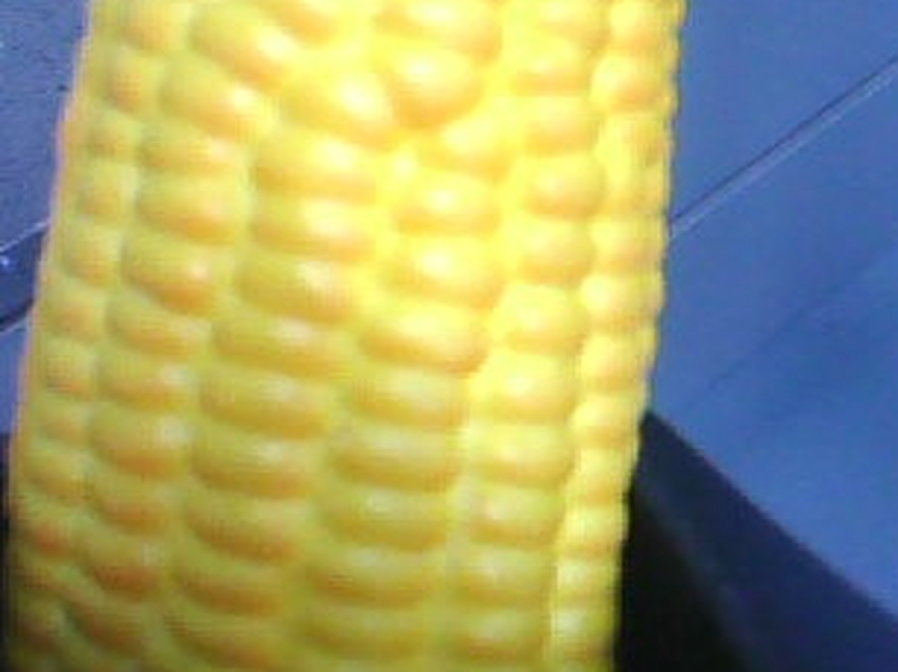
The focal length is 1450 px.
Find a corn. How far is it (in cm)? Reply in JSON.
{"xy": [350, 300], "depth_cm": 9.2}
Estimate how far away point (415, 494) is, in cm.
9.1
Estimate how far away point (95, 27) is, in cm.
10.2
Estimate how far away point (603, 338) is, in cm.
9.8
